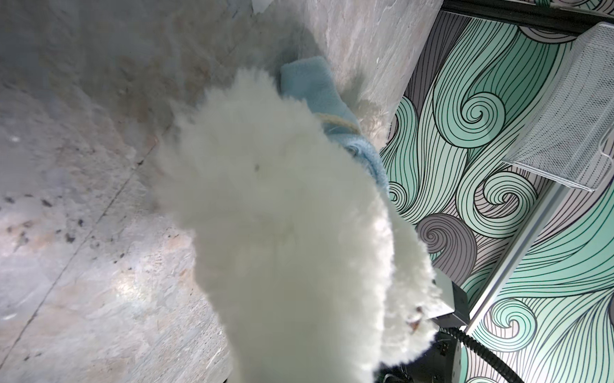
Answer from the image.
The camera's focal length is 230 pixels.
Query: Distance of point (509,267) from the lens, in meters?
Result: 0.59 meters or so.
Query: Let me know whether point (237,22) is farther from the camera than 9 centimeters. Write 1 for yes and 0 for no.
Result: 1
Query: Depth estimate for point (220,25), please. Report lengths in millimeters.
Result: Depth: 115 millimeters.
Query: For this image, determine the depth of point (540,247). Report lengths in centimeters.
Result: It's 57 centimeters away.
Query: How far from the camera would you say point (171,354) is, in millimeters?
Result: 194 millimeters or so.
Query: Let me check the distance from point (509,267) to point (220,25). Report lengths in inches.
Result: roughly 31 inches
